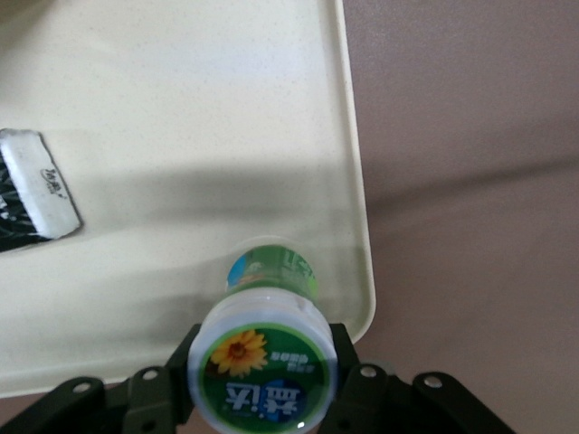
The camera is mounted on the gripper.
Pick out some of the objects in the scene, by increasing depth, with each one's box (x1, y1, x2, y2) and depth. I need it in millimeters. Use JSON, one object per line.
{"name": "black and white packet", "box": [0, 128, 81, 251], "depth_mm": 163}
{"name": "white plastic tray", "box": [0, 0, 375, 396], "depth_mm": 178}

